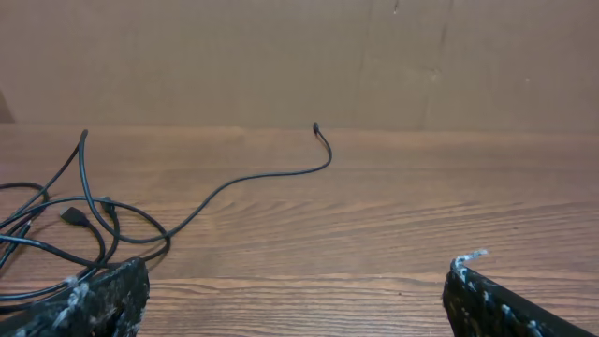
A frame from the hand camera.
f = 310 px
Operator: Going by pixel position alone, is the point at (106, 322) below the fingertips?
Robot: yes
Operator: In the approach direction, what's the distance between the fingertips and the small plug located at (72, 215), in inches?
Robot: 9 inches
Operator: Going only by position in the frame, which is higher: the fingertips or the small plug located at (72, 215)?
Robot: the small plug located at (72, 215)
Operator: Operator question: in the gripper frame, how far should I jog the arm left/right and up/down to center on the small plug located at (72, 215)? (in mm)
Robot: 269 millimetres left and 133 millimetres down
